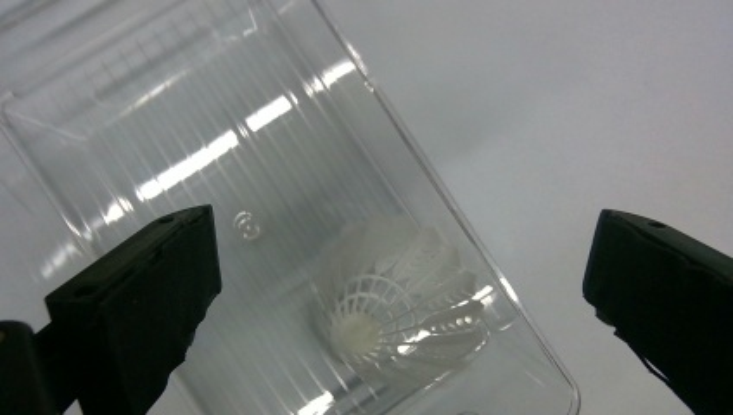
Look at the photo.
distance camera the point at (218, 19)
Around 19.7 cm.
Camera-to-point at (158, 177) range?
The camera is 19.4 cm from the point at (158, 177).
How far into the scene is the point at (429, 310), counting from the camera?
The depth is 20.3 cm.
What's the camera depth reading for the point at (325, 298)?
Around 19.9 cm.
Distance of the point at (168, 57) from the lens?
It's about 19.5 cm away.
